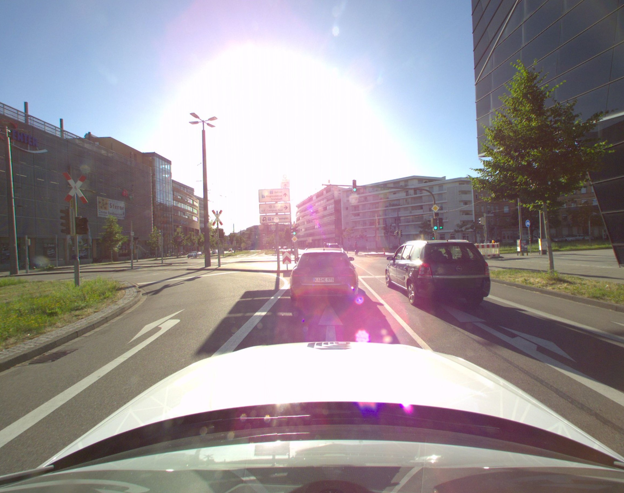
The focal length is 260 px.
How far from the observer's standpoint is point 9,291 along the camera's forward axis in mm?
12593

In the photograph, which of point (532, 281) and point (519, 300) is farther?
point (532, 281)

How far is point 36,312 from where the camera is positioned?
6938mm

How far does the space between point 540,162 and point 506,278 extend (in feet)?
13.6

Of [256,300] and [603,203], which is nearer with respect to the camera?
[256,300]

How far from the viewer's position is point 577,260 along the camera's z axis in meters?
13.2

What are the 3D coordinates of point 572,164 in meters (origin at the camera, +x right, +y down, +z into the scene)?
(7.65, -2.38, 7.29)

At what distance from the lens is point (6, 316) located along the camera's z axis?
6816 millimetres

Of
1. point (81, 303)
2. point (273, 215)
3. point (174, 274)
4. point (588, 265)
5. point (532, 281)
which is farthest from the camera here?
point (174, 274)

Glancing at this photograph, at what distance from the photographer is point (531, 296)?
700cm

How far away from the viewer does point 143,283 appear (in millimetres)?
13249

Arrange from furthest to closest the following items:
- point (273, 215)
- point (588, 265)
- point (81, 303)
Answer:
point (273, 215) → point (588, 265) → point (81, 303)

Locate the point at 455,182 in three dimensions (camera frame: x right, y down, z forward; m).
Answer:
(40.89, -18.05, 72.56)

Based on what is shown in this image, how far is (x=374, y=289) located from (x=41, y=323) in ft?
27.1

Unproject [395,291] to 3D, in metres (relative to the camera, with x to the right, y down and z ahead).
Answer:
(2.66, 1.41, 8.28)

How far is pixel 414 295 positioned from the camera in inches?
249

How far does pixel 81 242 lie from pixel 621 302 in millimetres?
64120

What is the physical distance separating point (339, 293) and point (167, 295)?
259 inches

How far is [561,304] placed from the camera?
6.08m

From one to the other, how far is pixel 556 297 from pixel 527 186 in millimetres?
3681

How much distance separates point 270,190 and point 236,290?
29.1 ft

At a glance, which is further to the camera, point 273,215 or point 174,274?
point 174,274

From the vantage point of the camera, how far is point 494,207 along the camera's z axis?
7571 cm
